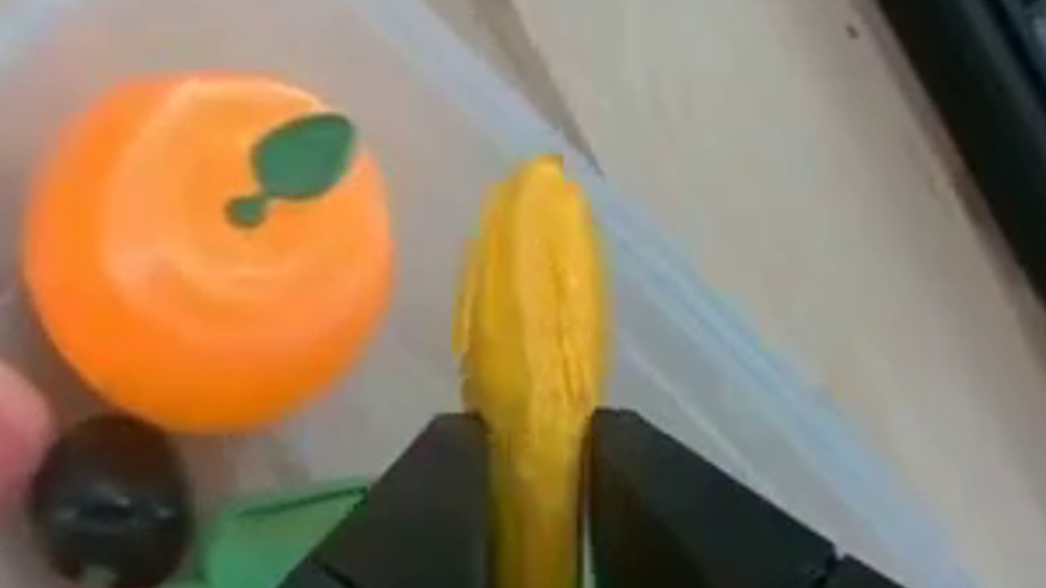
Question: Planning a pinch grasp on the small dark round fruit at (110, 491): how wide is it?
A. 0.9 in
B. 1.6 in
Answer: A

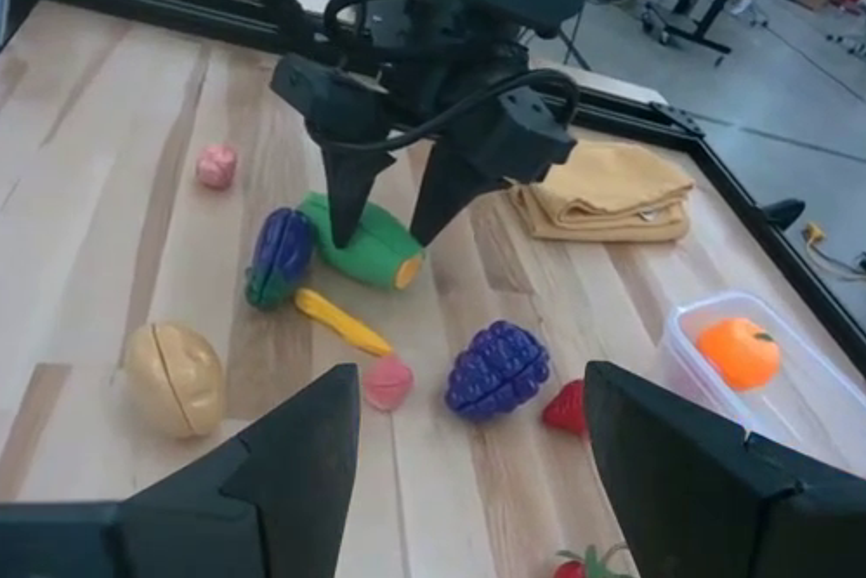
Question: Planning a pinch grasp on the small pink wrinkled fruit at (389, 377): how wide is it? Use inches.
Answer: 1.0 in.

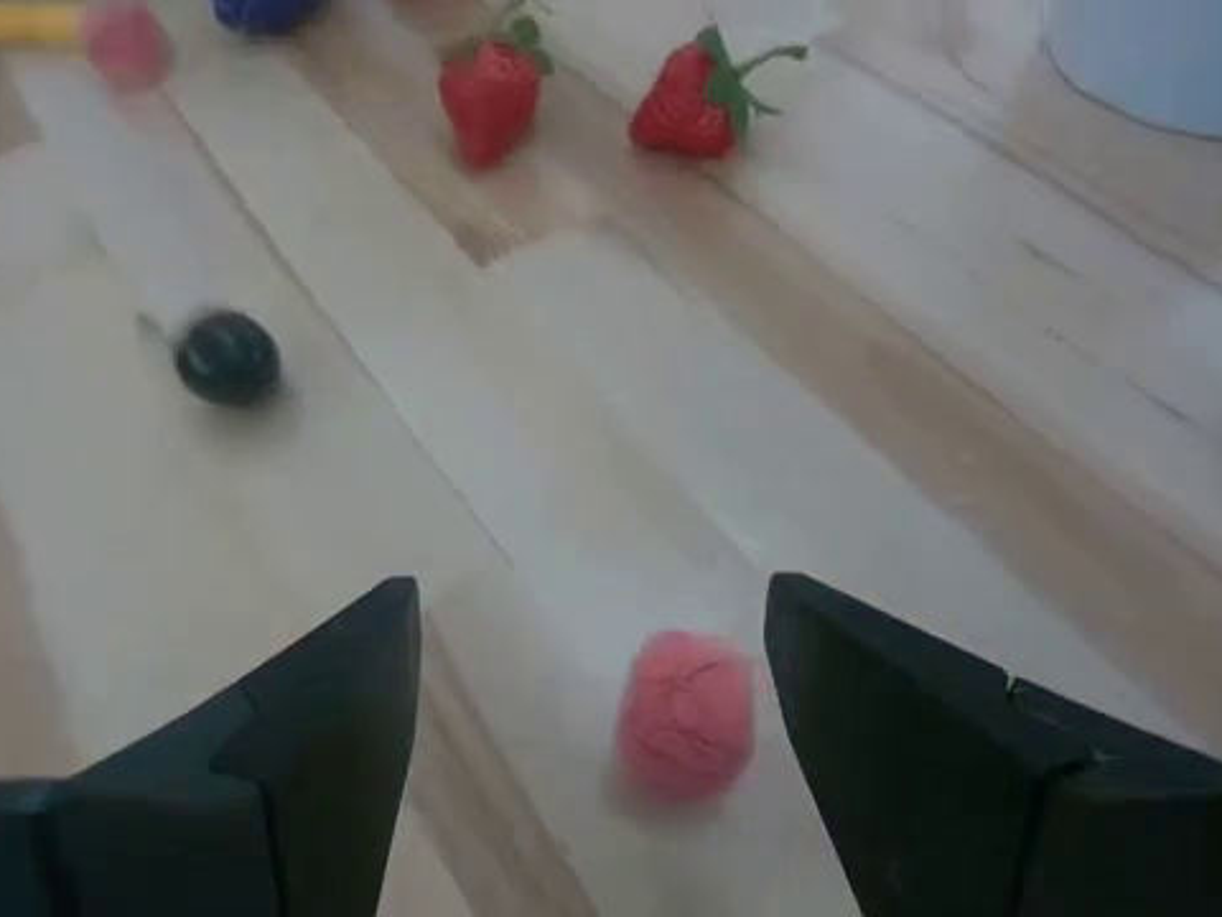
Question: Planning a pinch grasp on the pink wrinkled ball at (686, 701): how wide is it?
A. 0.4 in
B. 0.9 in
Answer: B

